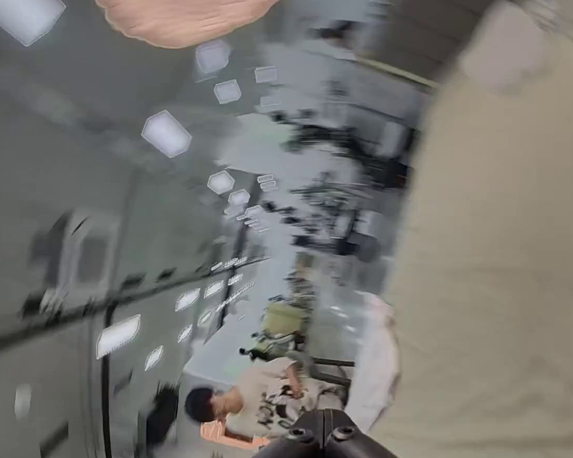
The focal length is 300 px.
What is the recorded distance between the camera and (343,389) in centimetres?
133.4

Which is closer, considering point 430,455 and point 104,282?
point 430,455

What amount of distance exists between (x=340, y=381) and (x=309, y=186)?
346.6cm

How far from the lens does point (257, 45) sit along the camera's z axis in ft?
9.093

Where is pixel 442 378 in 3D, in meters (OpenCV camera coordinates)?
(0.321, 0.301, 0.496)

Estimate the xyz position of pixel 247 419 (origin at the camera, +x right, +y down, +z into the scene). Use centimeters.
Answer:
(-23.3, 98.0, 132.2)

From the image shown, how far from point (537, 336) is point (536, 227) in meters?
0.173

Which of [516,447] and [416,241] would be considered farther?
[416,241]

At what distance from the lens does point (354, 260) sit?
3961mm

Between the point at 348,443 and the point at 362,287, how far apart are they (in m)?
3.339

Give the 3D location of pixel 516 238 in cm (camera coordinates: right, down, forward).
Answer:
(38.4, -0.1, 39.9)

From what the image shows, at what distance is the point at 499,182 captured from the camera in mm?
484

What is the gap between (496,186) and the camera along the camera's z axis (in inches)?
19.38

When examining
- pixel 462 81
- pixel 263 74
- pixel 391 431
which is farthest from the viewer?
pixel 263 74

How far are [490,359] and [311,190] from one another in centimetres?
423.6

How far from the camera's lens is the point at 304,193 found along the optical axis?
453.3 cm

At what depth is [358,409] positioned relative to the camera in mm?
987

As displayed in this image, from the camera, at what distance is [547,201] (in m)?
0.338

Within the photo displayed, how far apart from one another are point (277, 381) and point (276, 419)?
0.693ft

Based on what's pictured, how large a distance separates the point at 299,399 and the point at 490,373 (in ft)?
3.983

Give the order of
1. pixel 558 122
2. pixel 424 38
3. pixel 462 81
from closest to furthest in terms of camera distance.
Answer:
pixel 558 122 < pixel 462 81 < pixel 424 38

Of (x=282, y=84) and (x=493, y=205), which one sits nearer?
(x=493, y=205)

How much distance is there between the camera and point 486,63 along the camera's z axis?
55.9 cm
